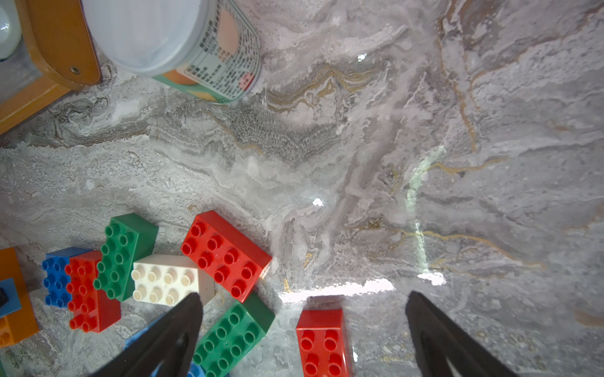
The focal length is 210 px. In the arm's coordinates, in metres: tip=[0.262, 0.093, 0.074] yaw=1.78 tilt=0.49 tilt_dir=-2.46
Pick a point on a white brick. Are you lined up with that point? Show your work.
White brick: pixel (165, 280)
Spot straight below the gripper: (324, 255)
Offset right in the picture ≈ -0.123 m
Offset up in the picture ≈ -0.022 m
Picture right, in the arm's axes = (cos(yaw), sin(yaw)) = (cos(1.78), sin(1.78)) = (-0.208, 0.978)
Picture up, in the arm's axes = (-sin(yaw), cos(yaw)) = (-0.978, -0.208)
Move = offset right * picture right + offset up * picture up = -0.123 * (-0.208, 0.978) + (-0.022) * (-0.978, -0.208) = (0.047, -0.116) m
Goal = tip + move = (0.262, 0.093) + (0.047, -0.116) = (0.309, -0.023) m
Distance to move = sqrt(0.047^2 + (-0.116)^2) = 0.125 m
Lined up (within 0.02 m)? 0.125 >= 0.02, so no
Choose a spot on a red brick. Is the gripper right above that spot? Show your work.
Red brick: pixel (321, 343)
Spot straight below the gripper: (324, 255)
Offset right in the picture ≈ 0.001 m
Offset up in the picture ≈ -0.050 m
Picture right, in the arm's axes = (cos(yaw), sin(yaw)) = (cos(1.78), sin(1.78)) = (-0.208, 0.978)
Picture up, in the arm's axes = (-sin(yaw), cos(yaw)) = (-0.978, -0.208)
Move = offset right * picture right + offset up * picture up = 0.001 * (-0.208, 0.978) + (-0.050) * (-0.978, -0.208) = (0.049, 0.011) m
Goal = tip + move = (0.262, 0.093) + (0.049, 0.011) = (0.311, 0.104) m
Distance to move = sqrt(0.049^2 + 0.011^2) = 0.050 m
Lined up (within 0.02 m)? 0.050 >= 0.02, so no
